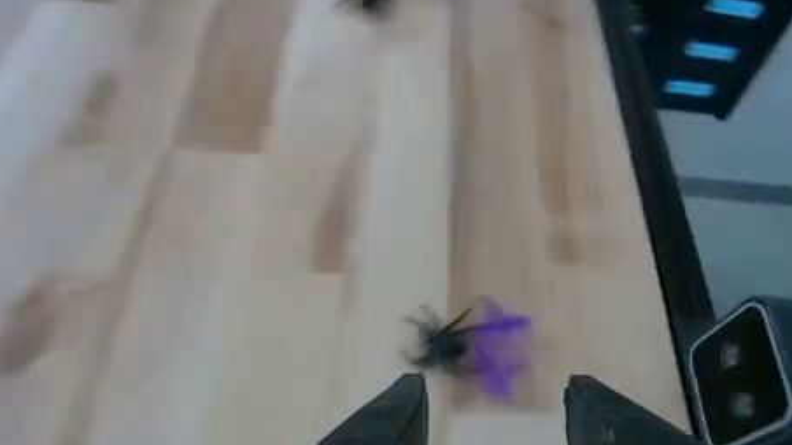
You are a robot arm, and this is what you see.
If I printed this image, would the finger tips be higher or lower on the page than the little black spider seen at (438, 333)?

The finger tips are lower in the image.

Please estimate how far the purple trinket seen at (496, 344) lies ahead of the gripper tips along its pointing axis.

11.3cm from the fingertips.

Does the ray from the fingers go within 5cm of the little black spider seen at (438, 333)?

yes

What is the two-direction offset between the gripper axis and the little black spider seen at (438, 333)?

You'd move 1.5cm left and 3.3cm down.

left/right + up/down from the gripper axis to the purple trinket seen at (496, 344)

Go 0.8cm right and 3.7cm down.

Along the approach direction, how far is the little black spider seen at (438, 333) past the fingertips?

11.4cm.

